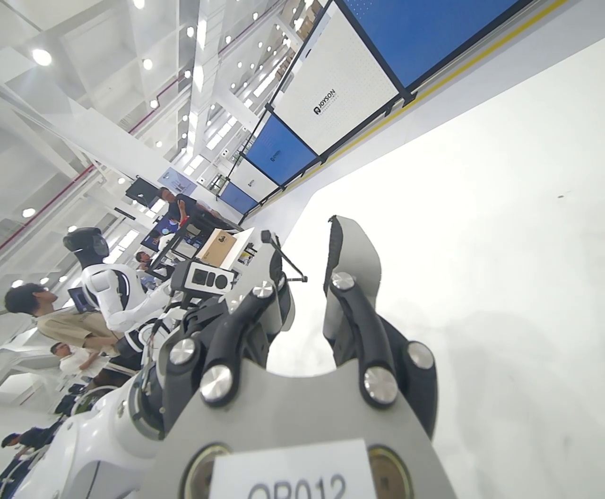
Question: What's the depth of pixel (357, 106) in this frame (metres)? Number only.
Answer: 2.29

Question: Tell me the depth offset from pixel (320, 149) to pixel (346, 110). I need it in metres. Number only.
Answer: -0.61

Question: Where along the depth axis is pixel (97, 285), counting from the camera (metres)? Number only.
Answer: 1.24

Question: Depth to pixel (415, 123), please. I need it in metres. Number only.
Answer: 1.72

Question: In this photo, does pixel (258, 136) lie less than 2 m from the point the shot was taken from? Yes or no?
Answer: no

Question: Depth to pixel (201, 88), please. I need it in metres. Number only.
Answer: 4.60

